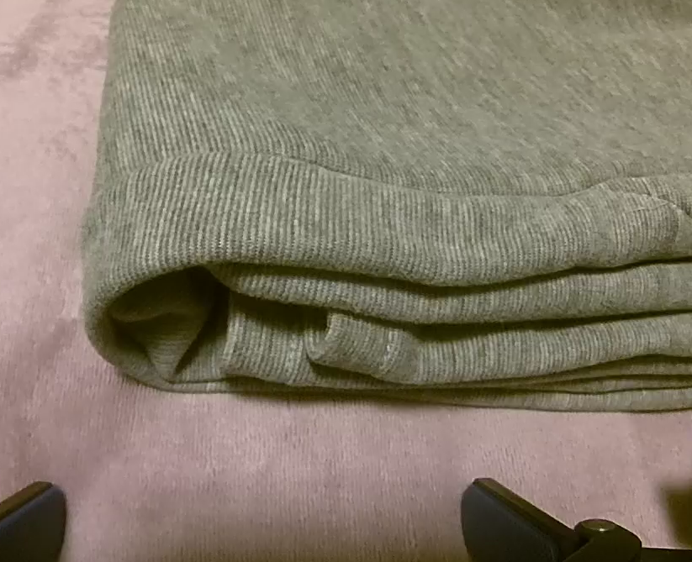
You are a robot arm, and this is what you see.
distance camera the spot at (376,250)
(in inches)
4.7 inches
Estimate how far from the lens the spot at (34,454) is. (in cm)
13.3 centimetres
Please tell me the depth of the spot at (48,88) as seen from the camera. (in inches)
8.6 inches
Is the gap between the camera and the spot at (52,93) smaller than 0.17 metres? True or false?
false
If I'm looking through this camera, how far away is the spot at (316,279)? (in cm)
12.0 centimetres
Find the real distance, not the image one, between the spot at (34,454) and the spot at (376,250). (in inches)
3.7 inches
